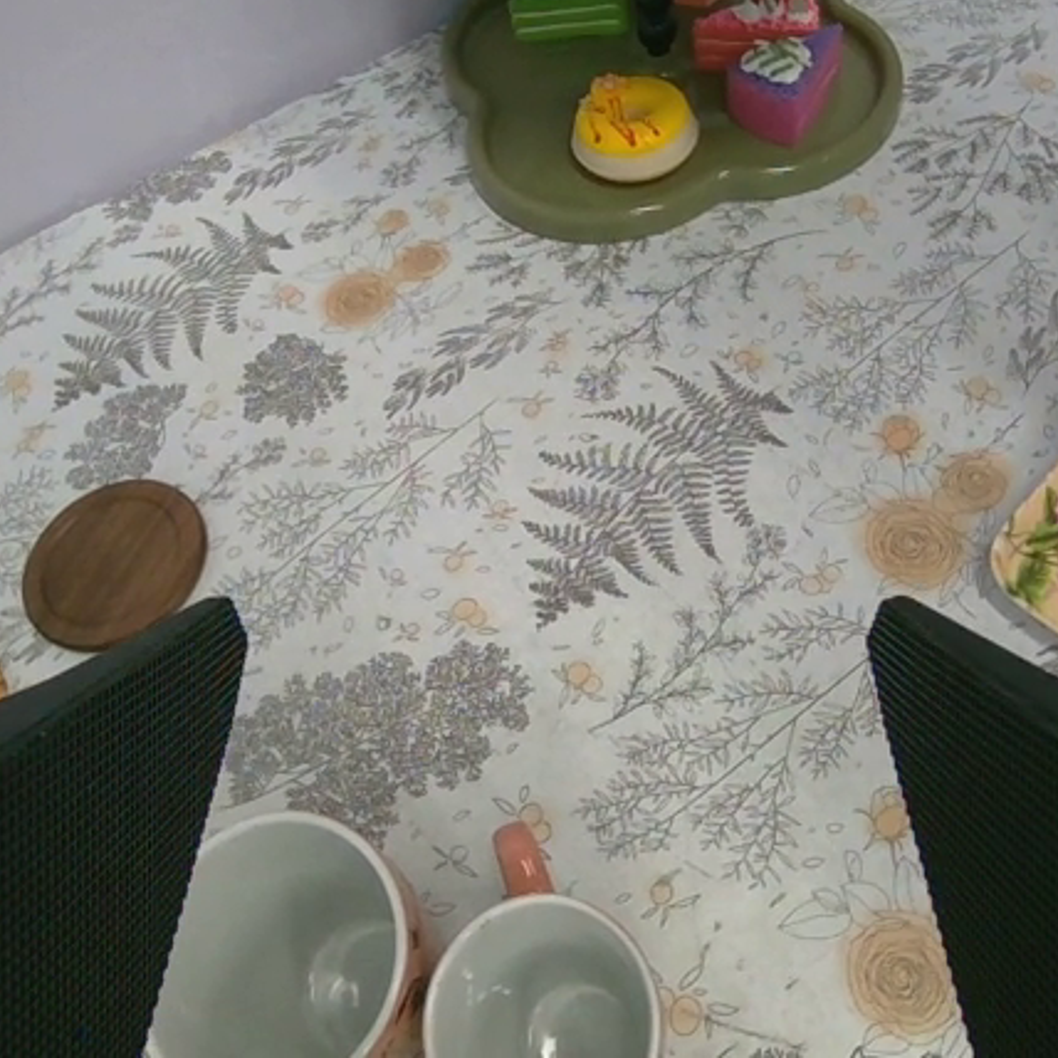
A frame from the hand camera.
Is the yellow-iced donut wider than what fits between fingers that open to 11cm? Answer: No.
left or right: which way does the mug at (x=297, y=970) go to reach the yellow-iced donut? Answer: right
State whether the mug lies to the right or left of the floral cloth at (x=574, y=470) as seen in the image. Answer: left
Quick one: in the image, is the floral cloth at (x=574, y=470) down or up from the yellow-iced donut? Answer: down
Relative to the photo, should the yellow-iced donut be pushed down or up so it arrives at the mug? Answer: down
